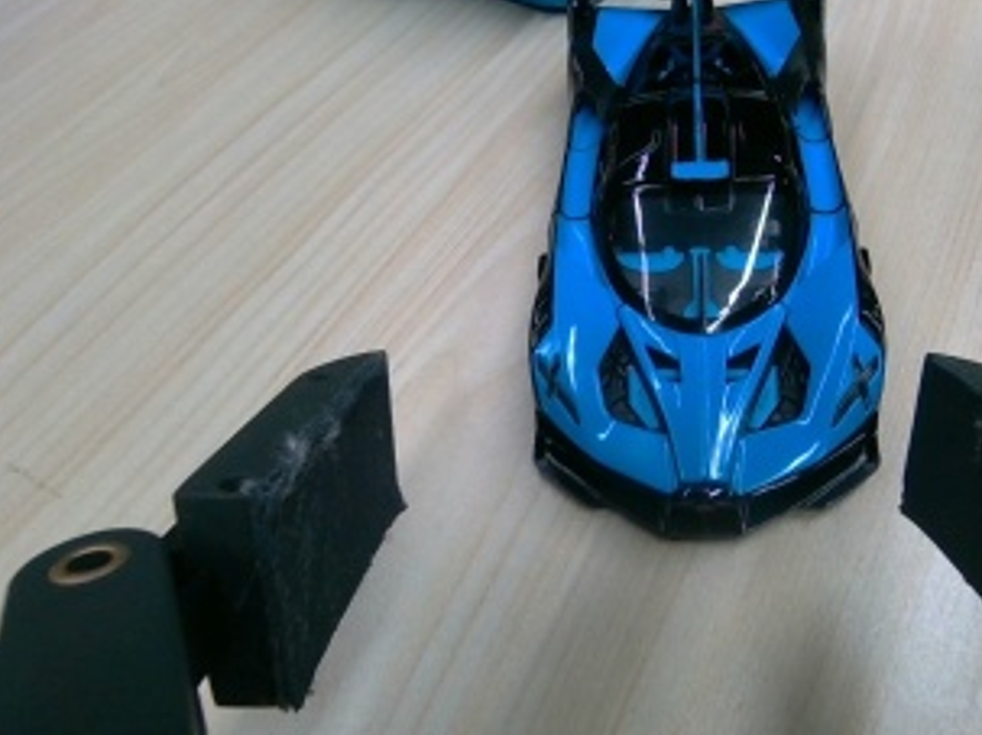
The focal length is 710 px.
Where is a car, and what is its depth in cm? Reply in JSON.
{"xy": [708, 328], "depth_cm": 13.4}
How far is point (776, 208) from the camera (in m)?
0.145
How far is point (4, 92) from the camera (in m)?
0.258
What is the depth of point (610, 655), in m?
0.124
